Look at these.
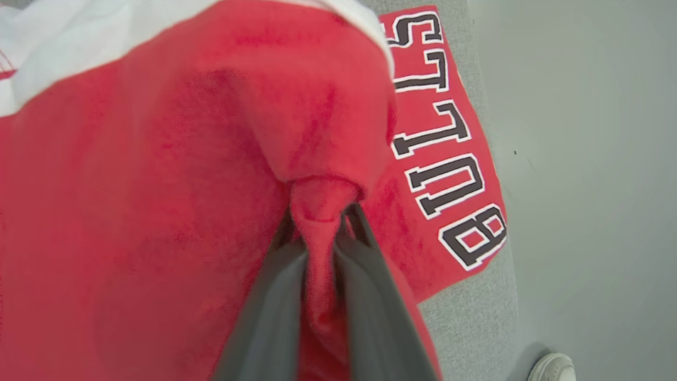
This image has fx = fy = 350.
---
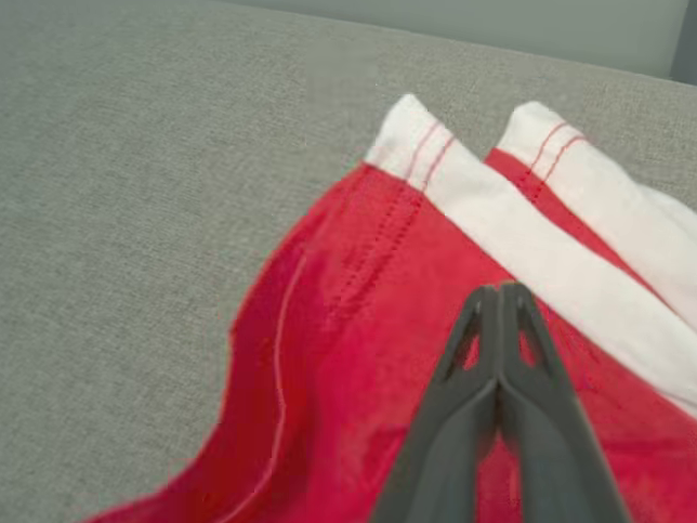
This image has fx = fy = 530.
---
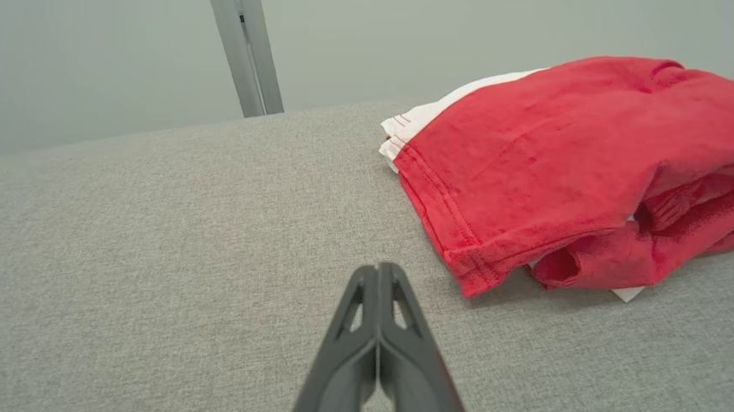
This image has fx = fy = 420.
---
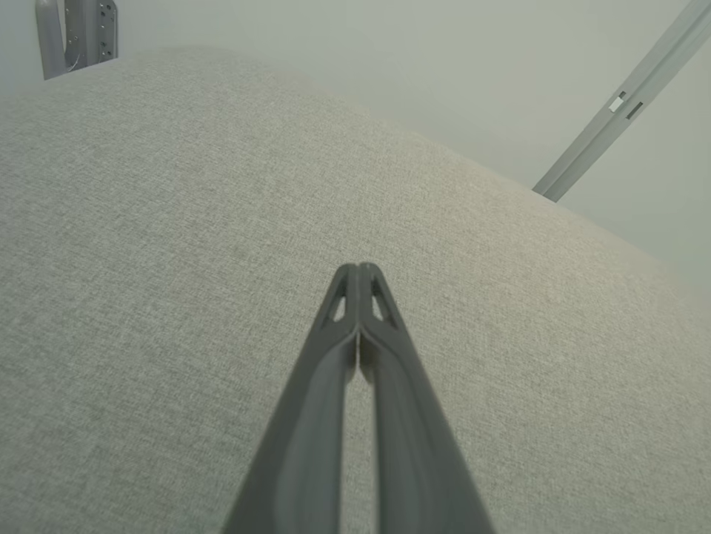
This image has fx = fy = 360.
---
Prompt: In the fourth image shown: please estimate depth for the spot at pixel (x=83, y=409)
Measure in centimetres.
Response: 13.4

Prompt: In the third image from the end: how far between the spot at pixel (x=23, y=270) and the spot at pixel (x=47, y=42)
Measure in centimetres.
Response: 15.5

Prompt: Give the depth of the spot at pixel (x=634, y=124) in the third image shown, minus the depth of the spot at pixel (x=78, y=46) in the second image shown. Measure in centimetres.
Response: -11.6

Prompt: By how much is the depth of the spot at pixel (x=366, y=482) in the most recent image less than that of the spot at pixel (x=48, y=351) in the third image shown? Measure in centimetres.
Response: 4.6

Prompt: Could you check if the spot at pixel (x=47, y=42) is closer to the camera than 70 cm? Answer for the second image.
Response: yes

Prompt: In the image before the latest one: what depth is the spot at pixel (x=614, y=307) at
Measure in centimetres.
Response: 20.6

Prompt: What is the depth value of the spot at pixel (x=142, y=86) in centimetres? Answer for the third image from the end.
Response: 28.5

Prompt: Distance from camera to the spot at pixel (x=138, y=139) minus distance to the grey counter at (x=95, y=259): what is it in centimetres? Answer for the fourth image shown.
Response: 6.6

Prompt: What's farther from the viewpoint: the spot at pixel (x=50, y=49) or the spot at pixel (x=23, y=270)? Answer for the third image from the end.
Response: spot at pixel (x=50, y=49)

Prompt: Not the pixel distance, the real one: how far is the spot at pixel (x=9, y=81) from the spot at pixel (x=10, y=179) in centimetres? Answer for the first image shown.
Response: 4.4

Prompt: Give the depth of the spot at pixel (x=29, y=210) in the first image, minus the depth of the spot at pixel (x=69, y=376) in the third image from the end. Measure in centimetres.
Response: -6.8

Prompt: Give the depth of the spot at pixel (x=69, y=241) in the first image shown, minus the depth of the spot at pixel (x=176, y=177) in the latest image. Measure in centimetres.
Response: -8.2

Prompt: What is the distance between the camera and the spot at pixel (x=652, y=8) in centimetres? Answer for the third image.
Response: 76.4

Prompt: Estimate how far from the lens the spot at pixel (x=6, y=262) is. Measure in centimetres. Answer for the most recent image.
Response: 15.2

